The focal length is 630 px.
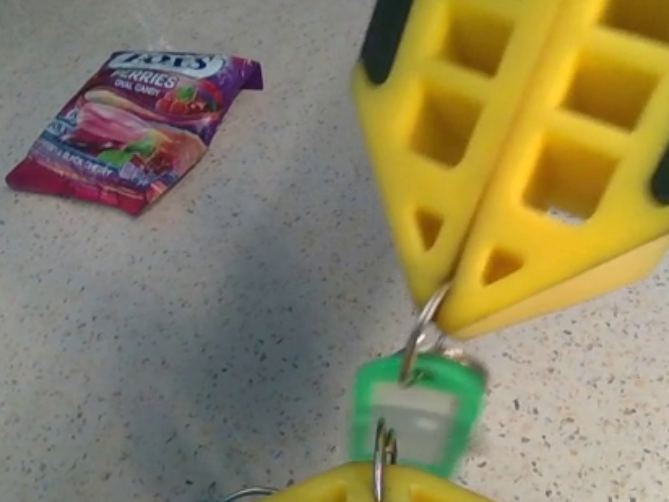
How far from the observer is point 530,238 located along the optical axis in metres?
0.083

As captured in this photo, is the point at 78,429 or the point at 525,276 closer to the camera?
the point at 525,276

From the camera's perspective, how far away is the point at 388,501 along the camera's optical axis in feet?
0.251

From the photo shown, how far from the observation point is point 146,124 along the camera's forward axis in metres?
0.448

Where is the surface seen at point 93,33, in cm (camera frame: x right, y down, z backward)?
(-22.0, -19.9, -59.6)

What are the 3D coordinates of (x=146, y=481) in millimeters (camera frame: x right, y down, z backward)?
(-88, 108, -298)

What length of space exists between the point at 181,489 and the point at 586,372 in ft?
0.649

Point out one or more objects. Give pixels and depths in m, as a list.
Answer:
- green-headed key (416,411): 0.101 m

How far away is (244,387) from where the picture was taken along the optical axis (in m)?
0.322

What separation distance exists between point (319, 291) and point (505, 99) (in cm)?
27.6

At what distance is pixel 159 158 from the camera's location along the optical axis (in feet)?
1.422

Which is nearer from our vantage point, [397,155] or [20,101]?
[397,155]

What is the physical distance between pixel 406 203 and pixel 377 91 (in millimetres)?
17

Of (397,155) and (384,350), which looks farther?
(384,350)

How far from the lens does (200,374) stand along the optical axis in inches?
13.08

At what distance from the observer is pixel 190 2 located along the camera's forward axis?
60.4 centimetres

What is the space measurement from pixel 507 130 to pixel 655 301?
0.886ft

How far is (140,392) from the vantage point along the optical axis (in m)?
0.331
